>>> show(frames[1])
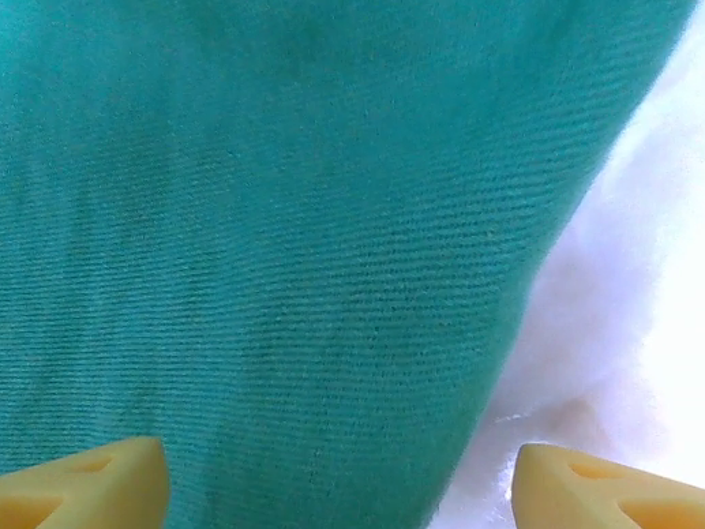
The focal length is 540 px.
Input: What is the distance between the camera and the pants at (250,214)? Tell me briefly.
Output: It's about 11.1 centimetres away.
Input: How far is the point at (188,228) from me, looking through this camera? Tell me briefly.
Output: 11.6 centimetres.
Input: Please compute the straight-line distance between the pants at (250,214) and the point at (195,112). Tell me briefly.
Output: approx 2.6 centimetres
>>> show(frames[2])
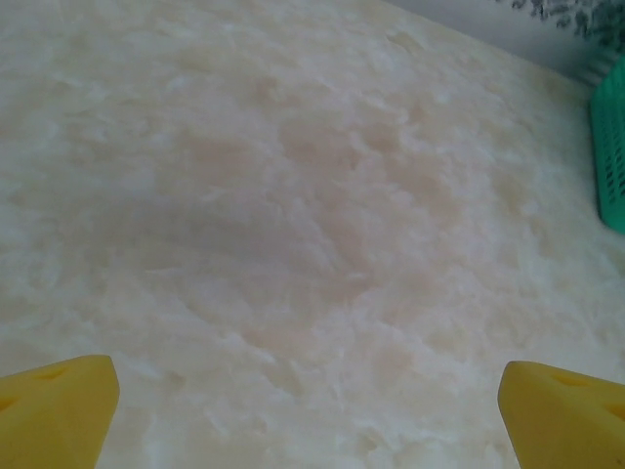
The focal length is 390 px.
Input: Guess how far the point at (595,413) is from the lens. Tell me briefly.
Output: I'd say 6.6 centimetres.
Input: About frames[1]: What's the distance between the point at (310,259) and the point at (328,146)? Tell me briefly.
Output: I get 2.2 centimetres.
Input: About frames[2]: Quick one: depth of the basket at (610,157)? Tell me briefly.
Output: Looks like 38.0 centimetres.
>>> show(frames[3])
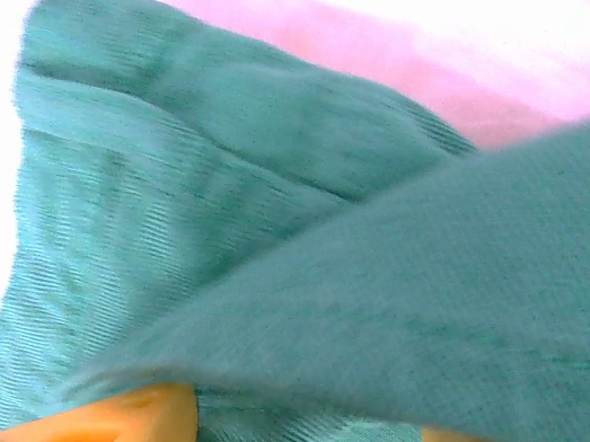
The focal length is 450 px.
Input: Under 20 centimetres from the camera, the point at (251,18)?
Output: Yes
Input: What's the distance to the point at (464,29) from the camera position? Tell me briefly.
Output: 10.9 centimetres.
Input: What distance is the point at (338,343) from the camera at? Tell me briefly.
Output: Roughly 7.3 centimetres.
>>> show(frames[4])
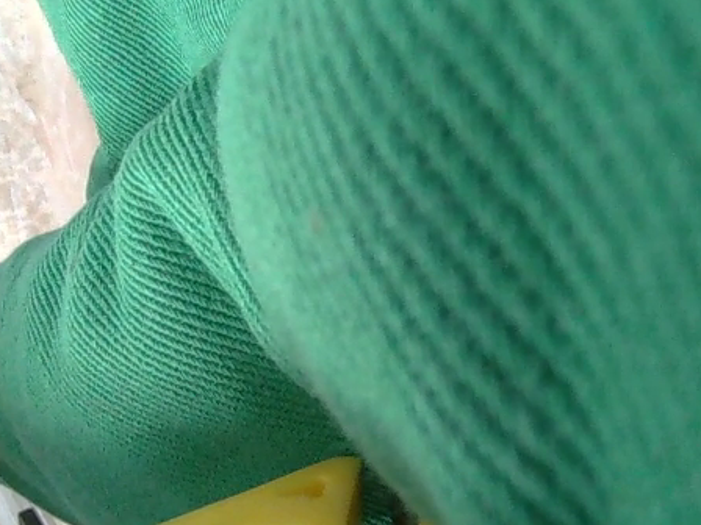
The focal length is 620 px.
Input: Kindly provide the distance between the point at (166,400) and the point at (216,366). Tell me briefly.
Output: I get 1.2 centimetres.
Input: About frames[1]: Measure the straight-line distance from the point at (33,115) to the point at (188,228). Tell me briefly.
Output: They're about 4.9 centimetres apart.
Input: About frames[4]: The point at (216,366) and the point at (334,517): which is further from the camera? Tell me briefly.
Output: It's the point at (216,366).
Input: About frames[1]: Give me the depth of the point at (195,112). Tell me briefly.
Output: I'd estimate 11.4 centimetres.
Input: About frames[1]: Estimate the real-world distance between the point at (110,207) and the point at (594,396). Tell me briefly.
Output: Approximately 11.2 centimetres.
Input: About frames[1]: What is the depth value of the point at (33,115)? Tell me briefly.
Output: Depth: 12.4 centimetres.
